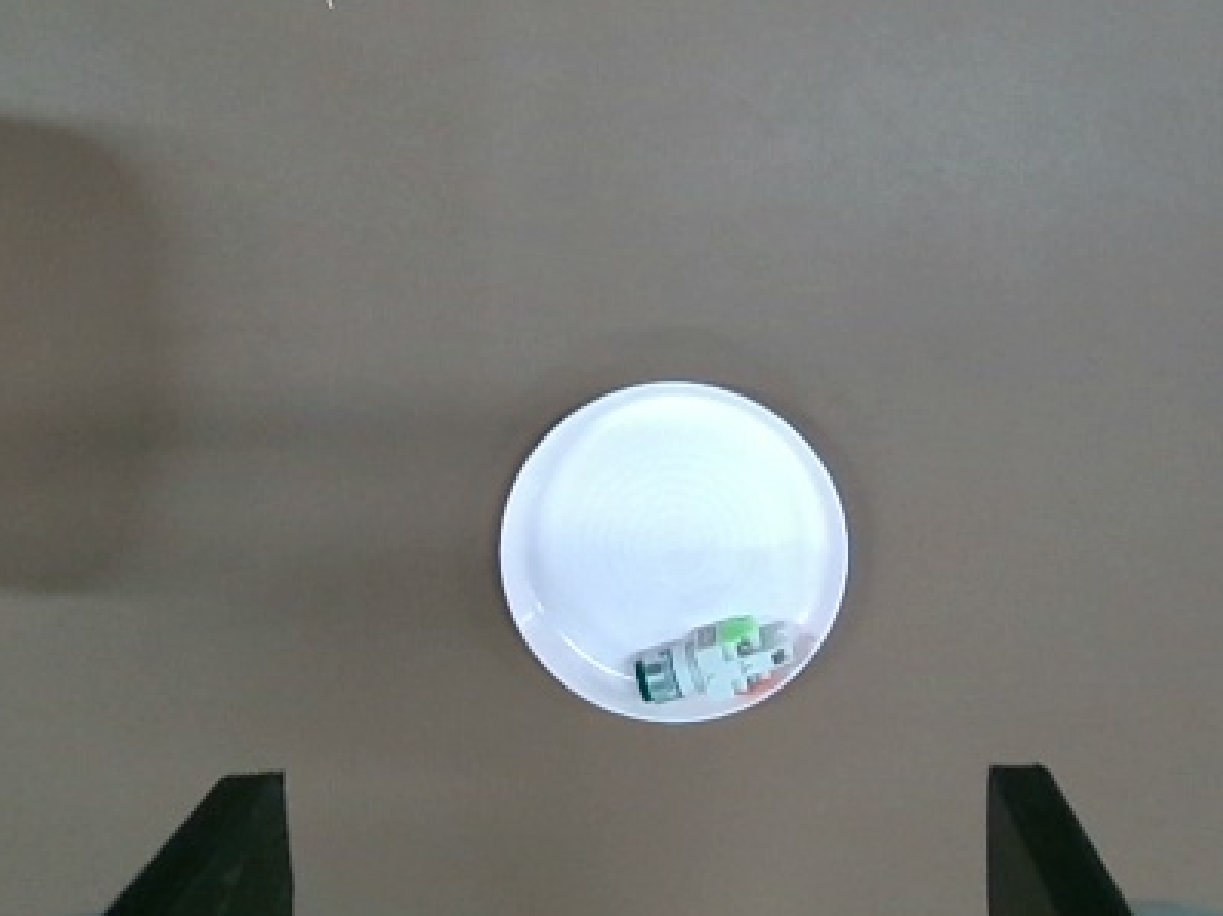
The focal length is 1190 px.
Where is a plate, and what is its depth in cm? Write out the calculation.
Location: (671, 511)
Edges: (502, 551), (846, 551)
Apparent size = 846 - 502 = 344 px
Physical size ≈ 18.4 cm
Distance from the camera = focal length · physical size / apparent size = 1190 · 18.4 / 344 = 63.7 cm
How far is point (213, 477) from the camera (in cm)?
64.4
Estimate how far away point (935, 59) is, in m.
0.620
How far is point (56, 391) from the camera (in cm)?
63.9
